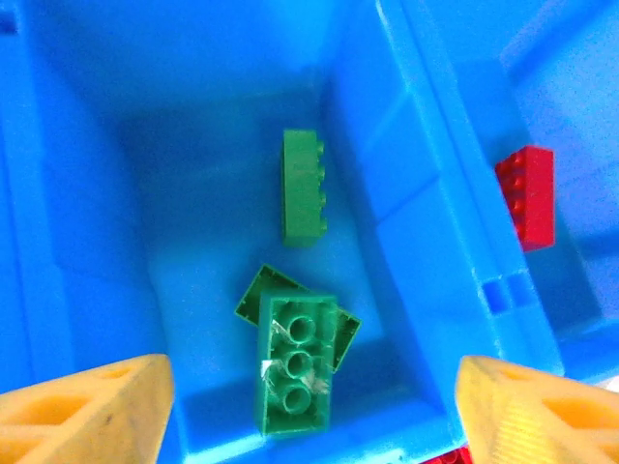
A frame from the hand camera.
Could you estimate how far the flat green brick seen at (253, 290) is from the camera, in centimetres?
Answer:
21.0
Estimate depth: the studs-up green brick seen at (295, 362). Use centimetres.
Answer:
18.4
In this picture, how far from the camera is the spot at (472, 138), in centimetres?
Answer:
14.6
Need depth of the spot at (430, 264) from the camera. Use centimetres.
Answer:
16.2
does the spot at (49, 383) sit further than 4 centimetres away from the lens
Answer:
Yes
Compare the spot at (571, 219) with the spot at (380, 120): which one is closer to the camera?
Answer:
spot at (380, 120)
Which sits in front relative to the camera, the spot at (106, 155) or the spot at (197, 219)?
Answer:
spot at (106, 155)
